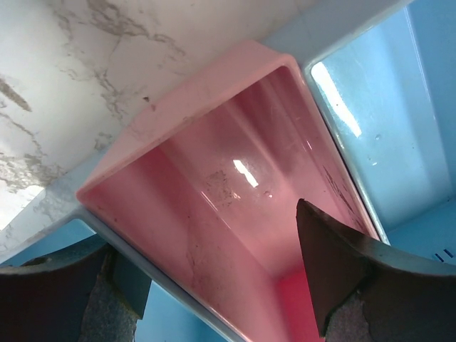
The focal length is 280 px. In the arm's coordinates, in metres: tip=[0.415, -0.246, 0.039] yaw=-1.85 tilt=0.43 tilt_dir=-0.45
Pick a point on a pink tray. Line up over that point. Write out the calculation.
Pink tray: pixel (201, 192)
Going straight down, the gripper lands at: (226, 187)
Gap right in the picture ≈ -0.015 m
Gap up in the picture ≈ -0.002 m
Picture right, in the arm's axes = (cos(yaw), sin(yaw)) = (cos(-1.85), sin(-1.85)) = (-0.276, -0.961)
Picture up, in the arm's axes = (-sin(yaw), cos(yaw)) = (0.961, -0.276)
Move = gap right × picture right + gap up × picture up = -0.015 × (-0.276, -0.961) + (-0.002) × (0.961, -0.276) = (0.002, 0.015) m
New position = tip + move = (0.415, -0.246) + (0.002, 0.015) = (0.417, -0.231) m
Distance to move = √(0.002² + 0.015²) = 0.015 m
Already lined up (within 0.02 m)? 0.015 < 0.02, so yes
